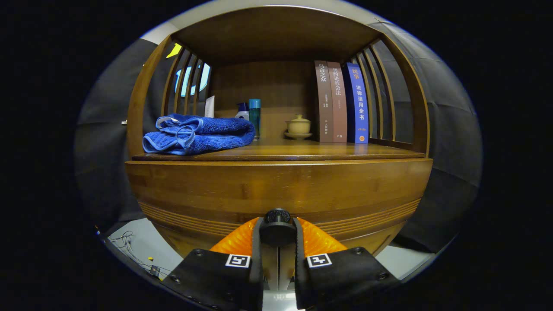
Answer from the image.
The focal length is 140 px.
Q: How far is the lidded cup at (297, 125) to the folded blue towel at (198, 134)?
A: 28.0 cm
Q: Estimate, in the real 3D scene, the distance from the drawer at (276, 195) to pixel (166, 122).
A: 25.5 cm
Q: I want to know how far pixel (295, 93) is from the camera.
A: 45.1 cm
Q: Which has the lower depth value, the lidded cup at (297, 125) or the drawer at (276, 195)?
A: the drawer
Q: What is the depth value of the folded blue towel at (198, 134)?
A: 17.4 cm
